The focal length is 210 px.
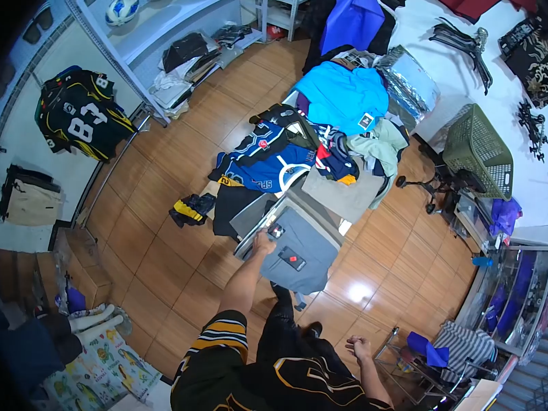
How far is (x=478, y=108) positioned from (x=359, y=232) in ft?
3.951

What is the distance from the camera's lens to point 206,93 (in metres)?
1.540

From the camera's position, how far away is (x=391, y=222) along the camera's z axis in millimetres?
1380

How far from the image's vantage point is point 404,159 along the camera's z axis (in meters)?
1.526

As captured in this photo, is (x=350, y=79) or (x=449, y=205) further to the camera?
(x=449, y=205)

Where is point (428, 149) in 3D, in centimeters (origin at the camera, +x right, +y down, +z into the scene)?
(122.8, -46.3, 130.9)

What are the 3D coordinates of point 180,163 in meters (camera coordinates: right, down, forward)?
(-0.694, -0.314, 1.430)

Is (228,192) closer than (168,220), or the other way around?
(228,192)

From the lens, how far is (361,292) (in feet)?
4.514

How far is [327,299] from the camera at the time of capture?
4.525 ft

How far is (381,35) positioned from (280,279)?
1351 mm

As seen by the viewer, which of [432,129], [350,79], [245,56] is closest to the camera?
[350,79]

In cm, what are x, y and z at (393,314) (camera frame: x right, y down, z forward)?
(93.8, 87.2, 132.0)

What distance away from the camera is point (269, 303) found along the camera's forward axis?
129.9 cm

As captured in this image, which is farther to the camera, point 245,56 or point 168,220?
point 245,56

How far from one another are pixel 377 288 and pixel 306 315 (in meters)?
0.584

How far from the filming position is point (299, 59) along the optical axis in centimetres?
157.8

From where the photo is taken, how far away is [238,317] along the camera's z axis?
13.54 inches

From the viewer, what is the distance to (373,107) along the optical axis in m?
0.925

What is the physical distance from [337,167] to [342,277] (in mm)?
859

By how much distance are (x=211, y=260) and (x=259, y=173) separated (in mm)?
809

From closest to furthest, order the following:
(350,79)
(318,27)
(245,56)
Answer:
(318,27) < (350,79) < (245,56)

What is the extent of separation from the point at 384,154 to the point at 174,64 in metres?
1.491
